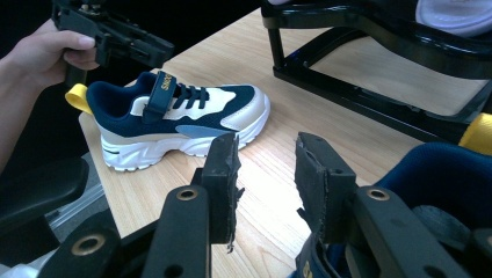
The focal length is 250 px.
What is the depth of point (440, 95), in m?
0.27
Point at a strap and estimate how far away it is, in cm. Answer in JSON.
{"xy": [165, 86], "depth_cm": 26.8}
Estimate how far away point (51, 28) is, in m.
0.30
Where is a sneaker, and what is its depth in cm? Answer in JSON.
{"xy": [159, 116], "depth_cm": 26.9}
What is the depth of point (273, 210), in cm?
23.4
